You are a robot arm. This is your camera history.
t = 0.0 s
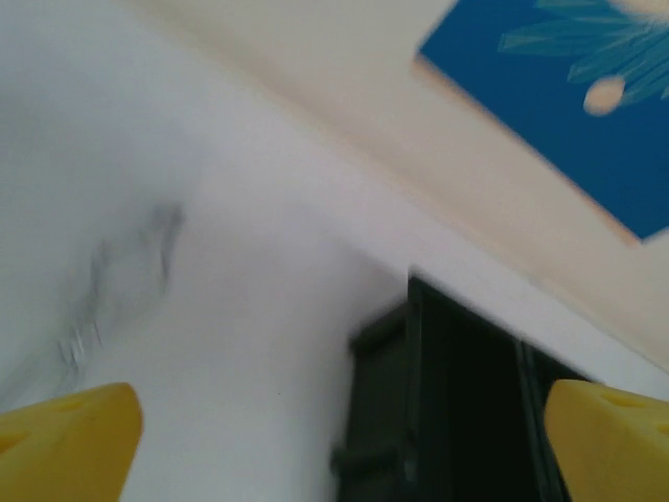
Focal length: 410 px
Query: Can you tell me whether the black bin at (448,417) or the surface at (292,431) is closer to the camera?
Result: The surface at (292,431)
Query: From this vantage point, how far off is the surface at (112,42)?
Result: Around 0.37 m
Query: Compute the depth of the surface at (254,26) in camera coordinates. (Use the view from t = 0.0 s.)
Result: Around 0.42 m
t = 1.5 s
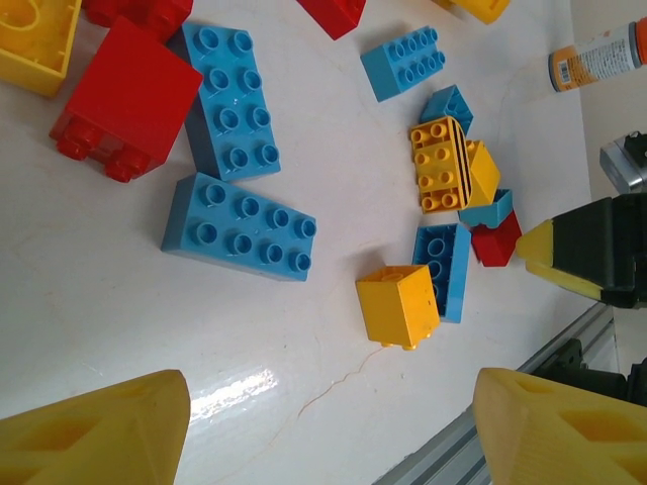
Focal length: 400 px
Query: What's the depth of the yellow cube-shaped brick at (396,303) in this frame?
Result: Around 0.22 m
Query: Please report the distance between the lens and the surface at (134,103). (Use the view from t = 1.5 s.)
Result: Around 0.13 m
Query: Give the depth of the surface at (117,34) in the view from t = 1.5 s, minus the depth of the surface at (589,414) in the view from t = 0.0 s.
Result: 0.05 m
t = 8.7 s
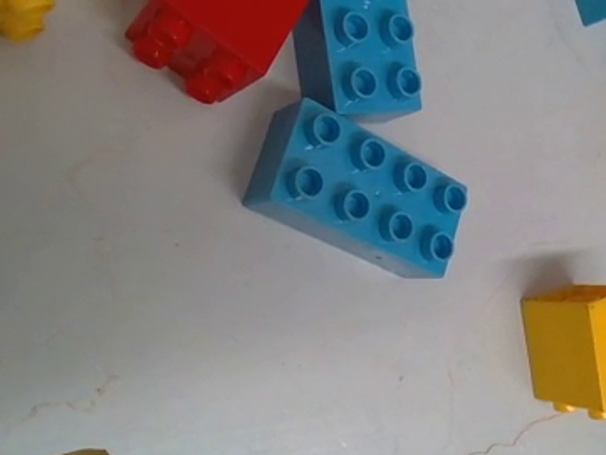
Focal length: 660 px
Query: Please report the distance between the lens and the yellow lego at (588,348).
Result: Around 0.22 m
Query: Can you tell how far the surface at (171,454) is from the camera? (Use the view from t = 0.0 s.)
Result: Around 0.22 m
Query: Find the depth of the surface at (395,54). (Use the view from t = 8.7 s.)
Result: Around 0.20 m
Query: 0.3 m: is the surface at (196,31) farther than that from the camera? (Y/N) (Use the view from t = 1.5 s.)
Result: N
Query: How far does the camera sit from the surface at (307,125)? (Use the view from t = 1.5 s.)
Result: Around 0.22 m
